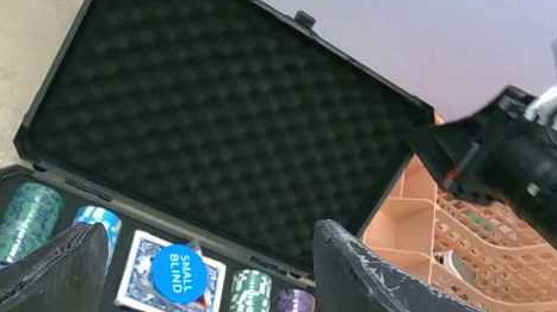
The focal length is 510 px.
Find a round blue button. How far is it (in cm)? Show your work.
Location: (177, 267)
Opposite edges: (179, 244), (179, 303)
Span in pixels = 303 - 244 = 59 px
Physical span: about 4.8 cm
Depth = focal length * physical span / span in pixels = 510 * 4.8 / 59 = 41.5 cm
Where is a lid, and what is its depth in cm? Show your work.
Location: (204, 111)
Opposite edges: (68, 33), (369, 218)
Span in pixels = sqrt((369 - 68)^2 + (218 - 33)^2) = 353 px
Physical span: about 34.3 cm
Depth = focal length * physical span / span in pixels = 510 * 34.3 / 353 = 49.6 cm
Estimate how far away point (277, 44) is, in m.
0.491
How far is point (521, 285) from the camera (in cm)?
68.2
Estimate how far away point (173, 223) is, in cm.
47.0
